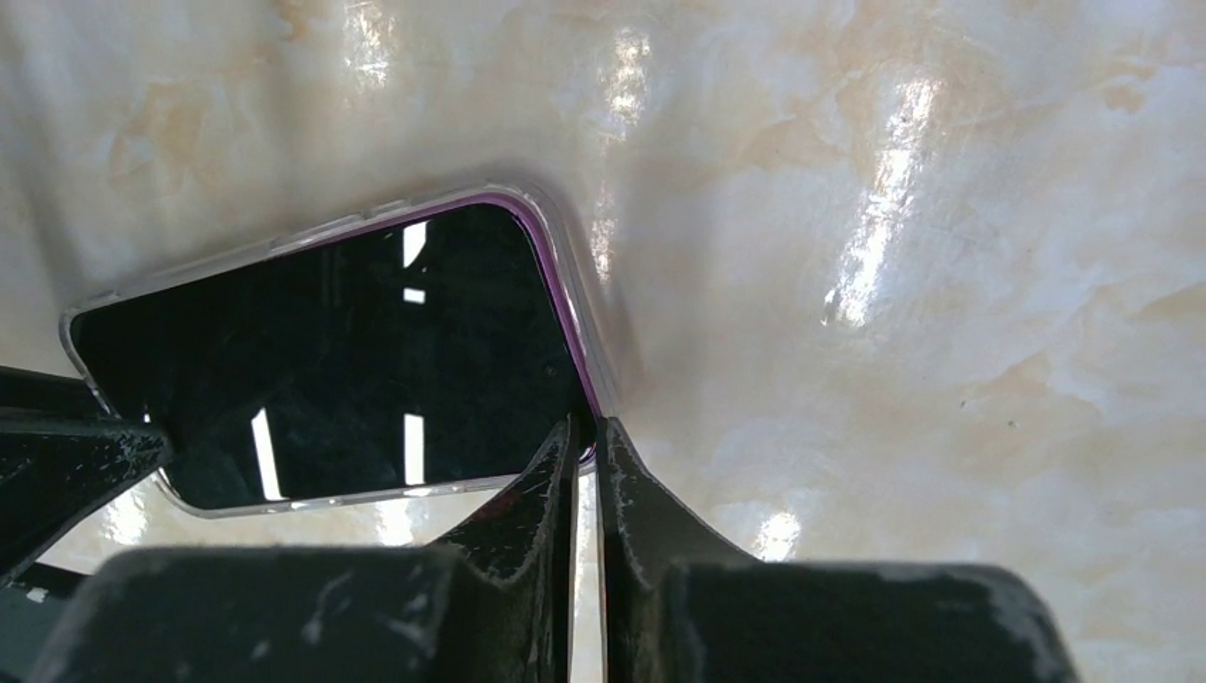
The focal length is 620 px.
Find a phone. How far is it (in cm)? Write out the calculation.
Pixel: (349, 362)
Endpoints: (299, 234), (374, 498)
Size in the image = √((374 - 299)² + (498 - 234)²) = 274 px
True size ≈ 7.6 cm
Distance = focal length · true size / size in the image = 620 · 7.6 / 274 = 17.2 cm
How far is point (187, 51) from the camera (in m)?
0.14
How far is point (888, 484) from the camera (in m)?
0.16
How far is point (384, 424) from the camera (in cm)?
16.5
